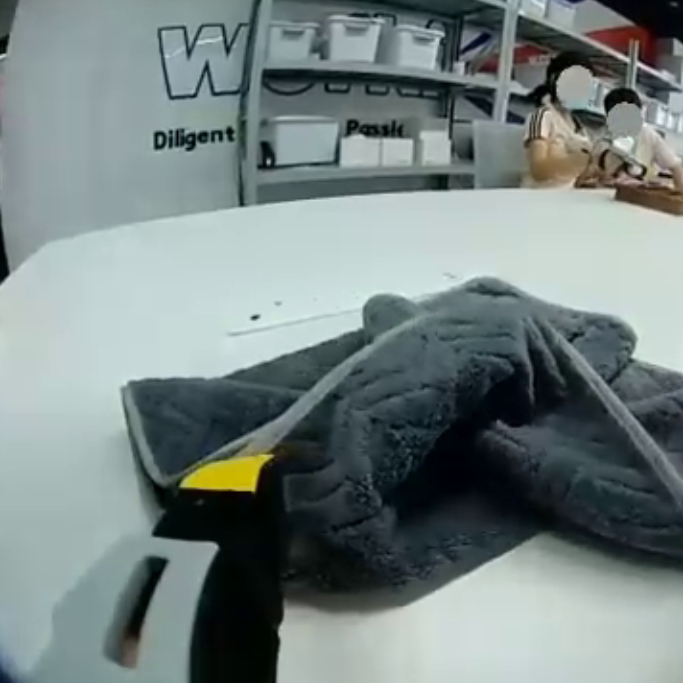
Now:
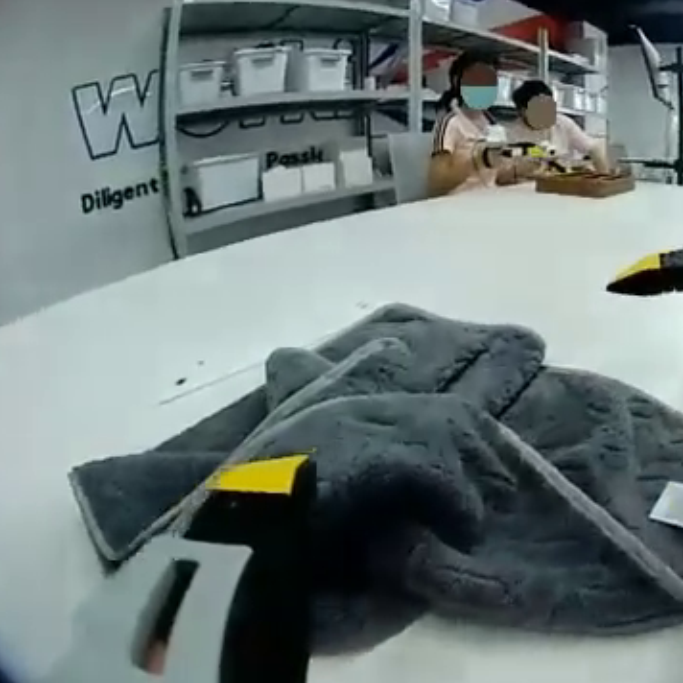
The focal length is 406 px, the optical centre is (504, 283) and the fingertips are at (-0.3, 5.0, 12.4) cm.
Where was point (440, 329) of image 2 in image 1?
[533, 307]
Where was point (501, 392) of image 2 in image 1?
[597, 374]
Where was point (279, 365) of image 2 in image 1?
[379, 308]
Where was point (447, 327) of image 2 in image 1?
[541, 306]
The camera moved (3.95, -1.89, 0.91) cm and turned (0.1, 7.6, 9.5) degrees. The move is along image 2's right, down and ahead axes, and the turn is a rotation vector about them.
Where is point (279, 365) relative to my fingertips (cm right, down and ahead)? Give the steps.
Match in image 1: (379, 308)
Lens distortion: too large to triangulate
Depth by eye: about 24.1 cm
Right of the camera: about -15.3 cm
Down from the camera: about 5.6 cm
Offset = (right, down, depth) - fingertips = (-15.3, 5.6, 24.1) - (-0.3, 5.0, 12.4) = (-15.0, 0.6, 11.7) cm
Between the fingers? no
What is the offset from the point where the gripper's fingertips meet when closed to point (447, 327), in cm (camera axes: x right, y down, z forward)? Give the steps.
Match in image 1: (541, 306)
Lens distortion: small
With the camera's turn undone = (541, 306) rotated by (-0.1, -7.6, -9.5) degrees = (491, 305)
Disparity in x = 491 - 447 = 44 px
Pixels from centre = 491 - 504 = -13 px
Depth = (focal length * move right - pixels from centre * move ahead) / disparity = (406 * 3.95 - (-13) * 0.91) / 44 = (1603.7 - (-11.83)) / 44 = 1615.53 / 44 = 36.7 cm
Right of the camera = (x - centre x) * depth / focal length = (447 - 504) * 36.7 / 406 = -5.2 cm
Down from the camera = (y - centre y) * depth / focal length = (327 - 283) * 36.7 / 406 = 4.0 cm
Offset = (right, down, depth) - fingertips = (-5.2, 4.0, 36.7) - (-0.3, 5.0, 12.4) = (-4.9, -1.0, 24.3) cm
Between the fingers? no
